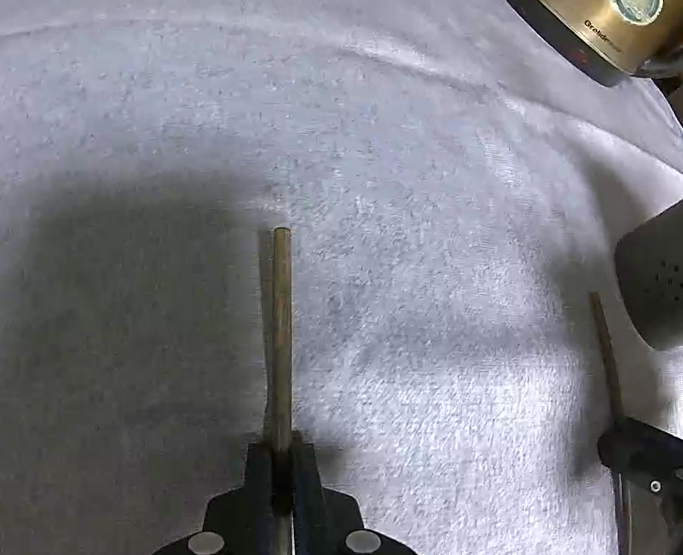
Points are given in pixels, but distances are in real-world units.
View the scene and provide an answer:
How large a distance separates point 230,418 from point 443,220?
0.374 ft

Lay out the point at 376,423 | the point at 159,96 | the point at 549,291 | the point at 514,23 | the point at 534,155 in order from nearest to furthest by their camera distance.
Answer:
the point at 376,423, the point at 159,96, the point at 549,291, the point at 534,155, the point at 514,23

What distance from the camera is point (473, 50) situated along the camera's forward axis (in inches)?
9.99

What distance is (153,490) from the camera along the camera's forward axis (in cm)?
10.3

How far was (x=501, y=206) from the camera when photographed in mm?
197

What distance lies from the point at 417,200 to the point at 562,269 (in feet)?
0.27

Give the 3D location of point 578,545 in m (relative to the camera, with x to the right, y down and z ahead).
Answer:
(0.110, 0.109, 0.147)

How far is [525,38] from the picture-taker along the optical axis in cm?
30.5

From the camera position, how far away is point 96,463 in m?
0.10

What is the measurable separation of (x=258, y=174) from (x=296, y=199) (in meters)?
0.02

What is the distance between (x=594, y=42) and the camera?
300 mm

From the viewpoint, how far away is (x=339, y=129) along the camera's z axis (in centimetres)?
17.8

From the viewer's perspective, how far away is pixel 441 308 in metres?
0.16

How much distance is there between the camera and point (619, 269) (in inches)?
8.58

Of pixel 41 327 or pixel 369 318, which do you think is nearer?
pixel 41 327

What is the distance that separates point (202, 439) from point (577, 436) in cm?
15.5

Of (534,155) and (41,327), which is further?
(534,155)

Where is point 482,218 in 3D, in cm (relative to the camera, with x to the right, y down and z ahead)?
(6.2, -2.7, 18.8)

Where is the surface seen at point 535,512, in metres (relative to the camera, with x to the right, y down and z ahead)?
(0.080, 0.087, 0.145)

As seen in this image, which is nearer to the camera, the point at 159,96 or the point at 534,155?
the point at 159,96

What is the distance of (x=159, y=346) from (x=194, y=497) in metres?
0.04

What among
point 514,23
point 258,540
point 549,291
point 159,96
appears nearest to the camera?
point 258,540

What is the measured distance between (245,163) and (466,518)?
0.15 meters
